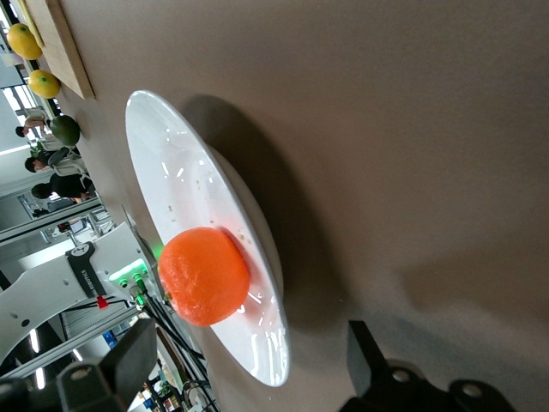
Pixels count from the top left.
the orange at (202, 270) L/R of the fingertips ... left
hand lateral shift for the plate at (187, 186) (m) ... 0.06 left
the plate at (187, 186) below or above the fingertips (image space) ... above
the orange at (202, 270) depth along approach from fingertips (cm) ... 7
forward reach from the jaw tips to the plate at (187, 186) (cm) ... 13
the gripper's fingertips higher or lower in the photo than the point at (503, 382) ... higher
